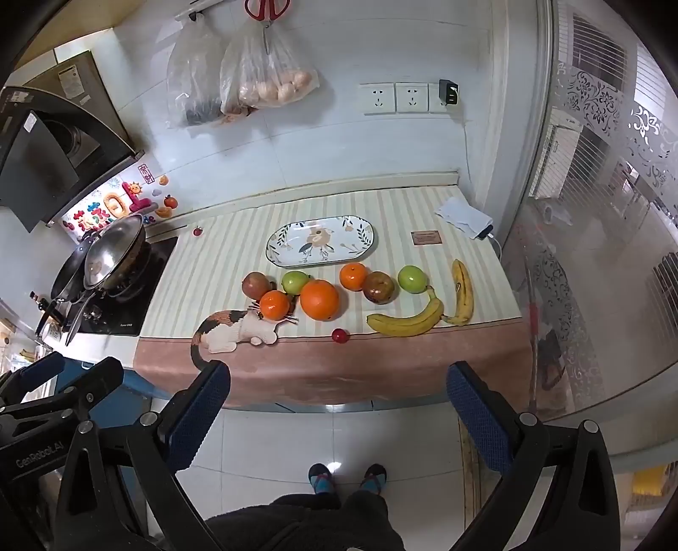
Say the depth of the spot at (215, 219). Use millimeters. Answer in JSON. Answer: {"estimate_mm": 845}
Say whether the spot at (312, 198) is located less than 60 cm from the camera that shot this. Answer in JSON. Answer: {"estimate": false}
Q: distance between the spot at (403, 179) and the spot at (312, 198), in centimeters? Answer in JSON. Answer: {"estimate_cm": 29.9}
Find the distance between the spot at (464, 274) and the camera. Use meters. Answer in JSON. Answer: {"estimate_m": 0.527}
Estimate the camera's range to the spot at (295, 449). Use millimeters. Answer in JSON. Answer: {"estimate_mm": 1068}
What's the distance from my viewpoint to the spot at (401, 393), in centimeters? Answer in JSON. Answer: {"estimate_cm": 55.1}
